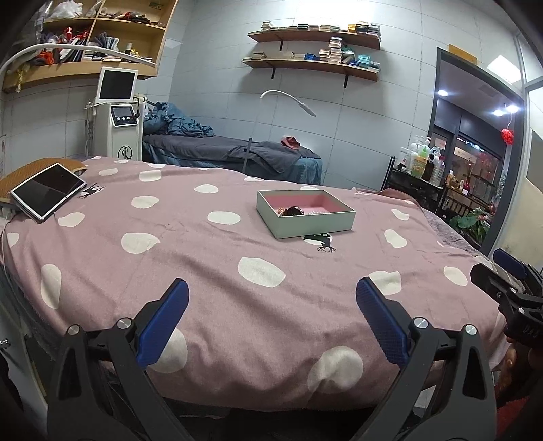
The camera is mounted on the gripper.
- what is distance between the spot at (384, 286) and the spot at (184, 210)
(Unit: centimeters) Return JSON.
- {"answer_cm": 41.7}
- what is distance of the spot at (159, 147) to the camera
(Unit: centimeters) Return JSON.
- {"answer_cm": 150.7}
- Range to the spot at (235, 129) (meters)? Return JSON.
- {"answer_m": 1.973}
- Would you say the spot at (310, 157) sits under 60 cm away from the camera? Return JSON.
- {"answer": false}
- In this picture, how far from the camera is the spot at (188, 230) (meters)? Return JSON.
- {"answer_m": 0.363}
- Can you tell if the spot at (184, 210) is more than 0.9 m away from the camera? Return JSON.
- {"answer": false}
